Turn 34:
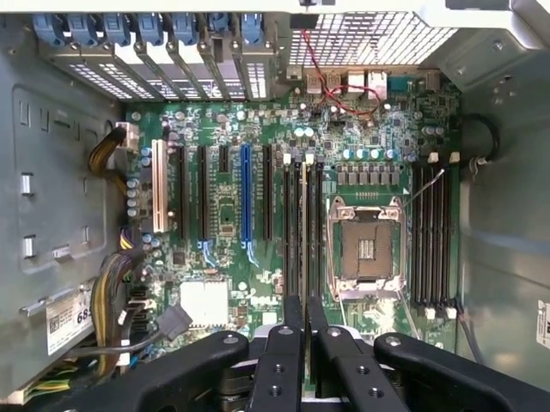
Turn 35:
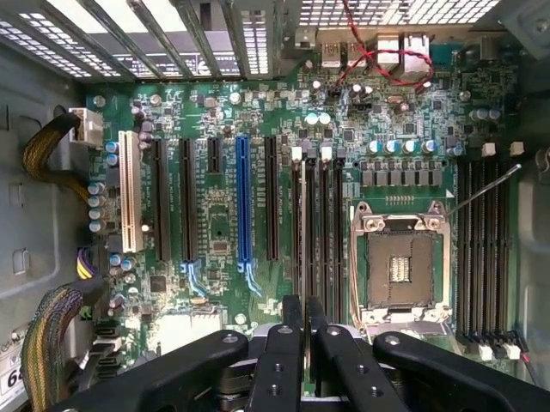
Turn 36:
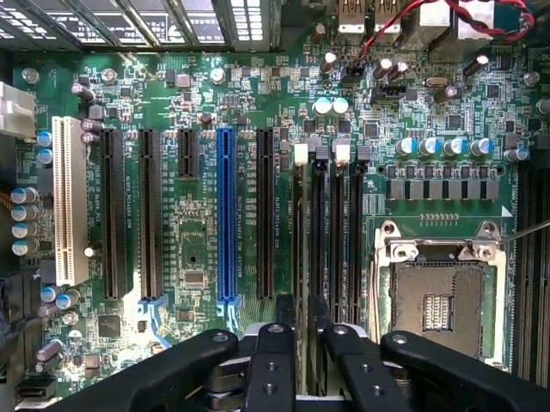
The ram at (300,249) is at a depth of 182 mm.
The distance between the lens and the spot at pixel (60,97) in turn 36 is 178 mm.
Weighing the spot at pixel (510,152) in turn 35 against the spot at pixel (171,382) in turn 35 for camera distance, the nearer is the spot at pixel (171,382) in turn 35.
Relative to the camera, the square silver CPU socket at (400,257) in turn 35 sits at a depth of 253 mm.
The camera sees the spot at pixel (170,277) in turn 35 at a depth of 252 mm.
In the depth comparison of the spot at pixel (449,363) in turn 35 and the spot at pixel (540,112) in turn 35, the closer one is the spot at pixel (449,363) in turn 35.
